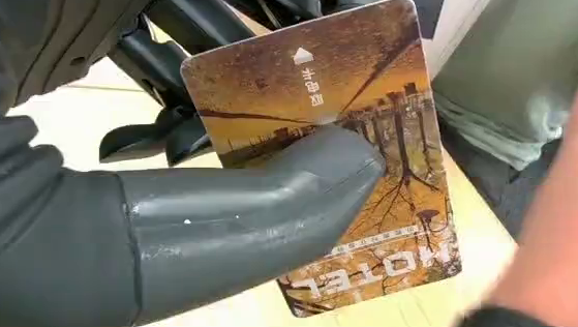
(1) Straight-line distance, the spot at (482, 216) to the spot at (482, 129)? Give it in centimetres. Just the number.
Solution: 23.1
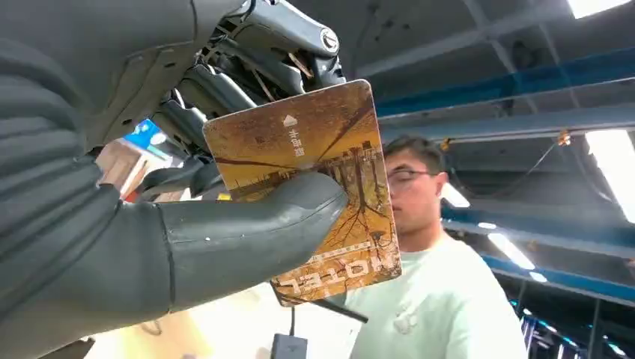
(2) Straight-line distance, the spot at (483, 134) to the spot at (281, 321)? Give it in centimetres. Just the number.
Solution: 221.0
